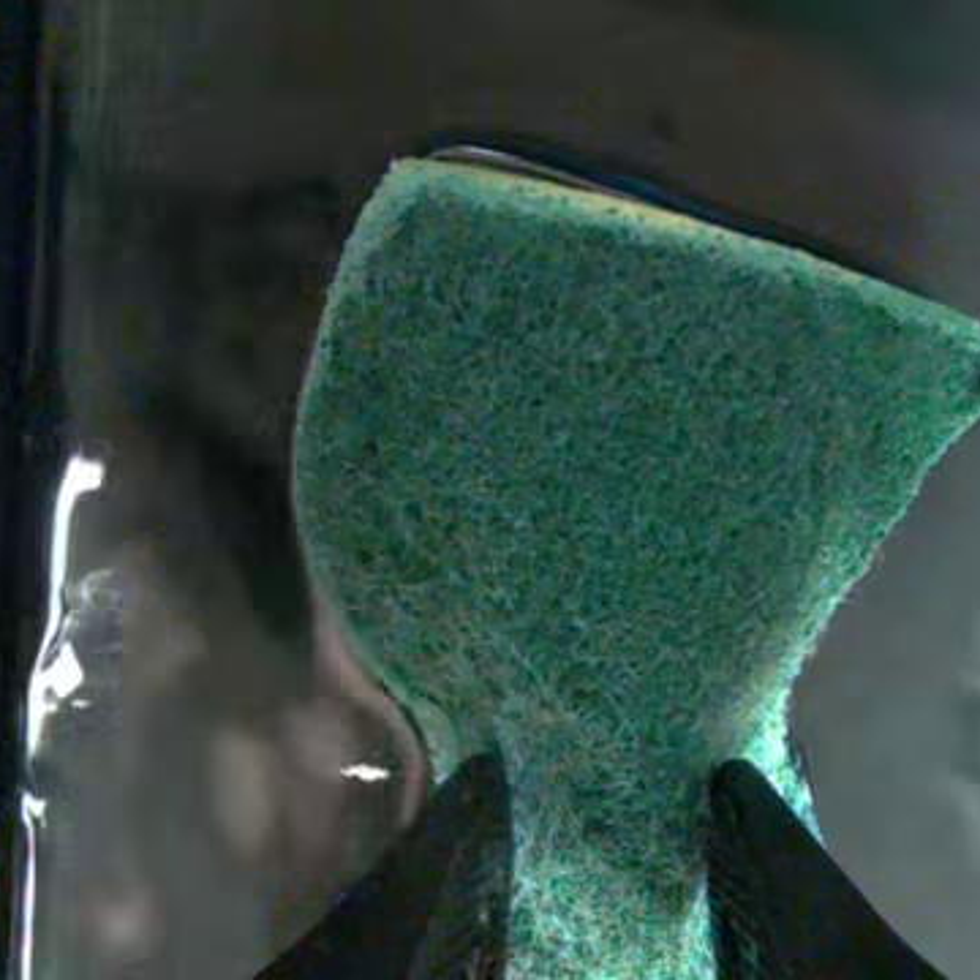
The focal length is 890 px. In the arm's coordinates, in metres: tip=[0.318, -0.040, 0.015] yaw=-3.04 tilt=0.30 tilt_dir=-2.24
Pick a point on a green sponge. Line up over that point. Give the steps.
Green sponge: at (635, 409)
Spot straight below the gripper: (599, 805)
Offset right in the image ≈ 0.002 m
Offset up in the image ≈ 0.044 m
Image right, in the arm's axes = (cos(yaw), sin(yaw)) = (cos(-3.04), sin(-3.04)) = (-0.995, -0.101)
Image up, in the arm's axes = (-sin(yaw), cos(yaw)) = (0.101, -0.995)
Move = offset right * image right + offset up * image up = 0.002 * (-0.995, -0.101) + 0.044 * (0.101, -0.995) = (0.002, -0.044) m
Target = tip + move = (0.318, -0.040) + (0.002, -0.044) = (0.320, -0.084) m
Distance to move = sqrt(0.002^2 + (-0.044)^2) = 0.044 m
Already lined up (within 0.02 m)? 0.044 >= 0.02, so no
